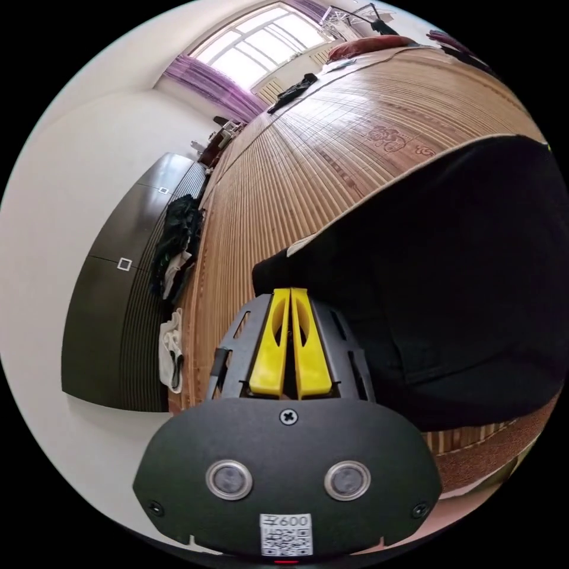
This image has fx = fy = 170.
The surface at (195, 380) lies at roughly forty-seven centimetres from the camera.
The real-world distance between the surface at (156, 191) and the surface at (248, 169) is approximately one hundred forty-two centimetres.
The Euclidean distance from the surface at (200, 235) to the surface at (280, 235) measures seventy-three centimetres.
Depth comparison of the surface at (177, 302) and the surface at (347, 195): the farther is the surface at (177, 302).
The surface at (195, 380) and the surface at (177, 302) are sixty-six centimetres apart.
